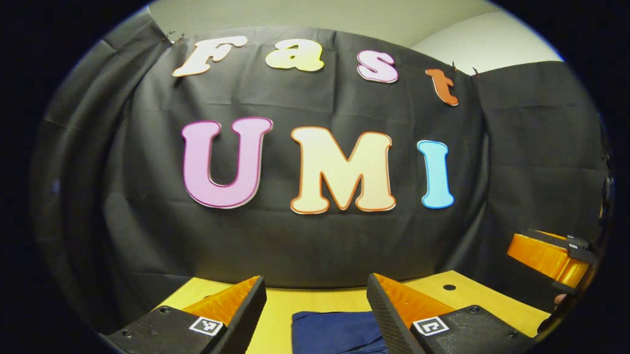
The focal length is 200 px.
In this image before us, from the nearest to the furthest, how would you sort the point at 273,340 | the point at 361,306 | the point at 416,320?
the point at 416,320
the point at 273,340
the point at 361,306

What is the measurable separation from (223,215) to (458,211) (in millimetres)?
901

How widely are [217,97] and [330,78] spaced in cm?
40.9

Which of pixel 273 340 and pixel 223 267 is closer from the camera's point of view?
pixel 273 340

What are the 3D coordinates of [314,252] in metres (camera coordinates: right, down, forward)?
(-0.004, 0.268, 0.576)

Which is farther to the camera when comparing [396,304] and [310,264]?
[310,264]

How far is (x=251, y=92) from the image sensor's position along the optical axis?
1.952ft

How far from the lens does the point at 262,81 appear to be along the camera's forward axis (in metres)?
0.606

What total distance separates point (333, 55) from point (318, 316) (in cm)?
101.7

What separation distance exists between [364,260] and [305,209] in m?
0.284

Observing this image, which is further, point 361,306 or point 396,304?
point 361,306

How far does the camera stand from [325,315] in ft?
1.295

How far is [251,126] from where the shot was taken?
576 mm

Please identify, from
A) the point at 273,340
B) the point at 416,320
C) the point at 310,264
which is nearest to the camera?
the point at 416,320

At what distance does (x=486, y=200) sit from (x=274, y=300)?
41.09 inches

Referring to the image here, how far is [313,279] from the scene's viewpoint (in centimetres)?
57.5

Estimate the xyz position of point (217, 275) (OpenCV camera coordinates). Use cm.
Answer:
(-35.0, 38.3, 55.2)

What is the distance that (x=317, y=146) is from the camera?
1.982 ft

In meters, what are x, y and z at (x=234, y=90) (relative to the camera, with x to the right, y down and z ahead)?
(-0.278, -0.349, 0.589)

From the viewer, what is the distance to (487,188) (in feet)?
2.293

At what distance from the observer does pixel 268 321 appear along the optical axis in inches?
14.93

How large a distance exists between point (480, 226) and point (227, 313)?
106.0 cm

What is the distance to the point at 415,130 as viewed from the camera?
2.189 ft
